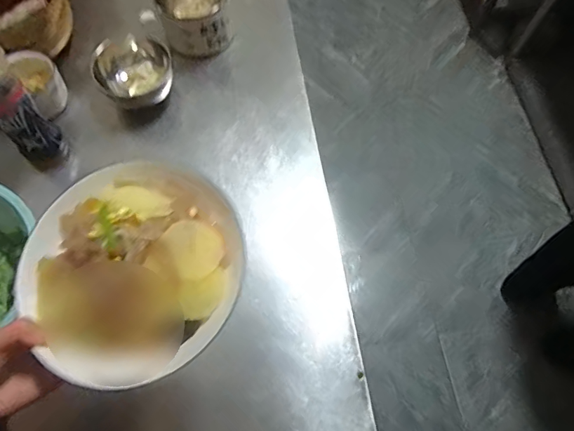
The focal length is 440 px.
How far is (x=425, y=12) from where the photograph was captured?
197.0cm

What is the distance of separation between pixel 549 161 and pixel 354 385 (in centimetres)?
144.5

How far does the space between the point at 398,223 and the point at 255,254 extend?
99.0 cm

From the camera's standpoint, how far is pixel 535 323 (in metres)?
1.429

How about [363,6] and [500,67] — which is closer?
[500,67]

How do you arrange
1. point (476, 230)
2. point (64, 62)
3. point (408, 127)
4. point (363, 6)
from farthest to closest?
1. point (363, 6)
2. point (408, 127)
3. point (476, 230)
4. point (64, 62)

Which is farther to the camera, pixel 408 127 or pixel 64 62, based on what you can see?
pixel 408 127

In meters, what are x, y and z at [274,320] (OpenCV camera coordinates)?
(-0.018, 0.151, 0.636)

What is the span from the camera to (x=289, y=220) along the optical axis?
2.304ft

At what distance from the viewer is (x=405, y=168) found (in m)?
1.658

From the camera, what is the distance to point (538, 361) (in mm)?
1378

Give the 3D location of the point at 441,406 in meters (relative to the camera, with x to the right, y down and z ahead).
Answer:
(0.458, 0.566, 1.308)

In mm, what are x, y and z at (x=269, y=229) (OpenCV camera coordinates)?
(-27, 21, 693)

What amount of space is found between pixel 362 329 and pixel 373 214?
40.5 cm

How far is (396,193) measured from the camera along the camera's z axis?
1.612 m

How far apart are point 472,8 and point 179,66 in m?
1.566

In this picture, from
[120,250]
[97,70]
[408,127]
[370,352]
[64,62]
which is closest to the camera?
[120,250]

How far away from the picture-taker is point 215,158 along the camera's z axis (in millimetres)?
733

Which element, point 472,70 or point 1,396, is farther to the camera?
point 472,70

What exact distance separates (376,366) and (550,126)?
111.7cm

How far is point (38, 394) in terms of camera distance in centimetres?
40.1

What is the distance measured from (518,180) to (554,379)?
692 mm

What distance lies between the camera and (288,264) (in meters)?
0.674
